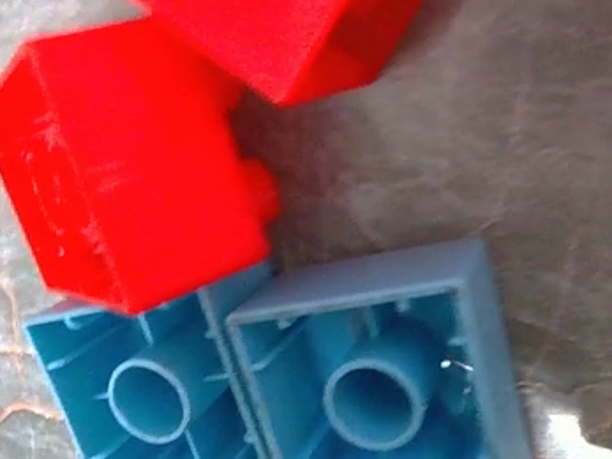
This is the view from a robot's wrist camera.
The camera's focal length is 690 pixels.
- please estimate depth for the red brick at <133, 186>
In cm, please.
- Approximately 8.1 centimeters.
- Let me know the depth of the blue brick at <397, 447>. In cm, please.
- About 9.2 centimeters from the camera.
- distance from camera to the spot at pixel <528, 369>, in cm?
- Maybe 10.2 centimeters.
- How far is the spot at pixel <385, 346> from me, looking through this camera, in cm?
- About 8.8 centimeters.
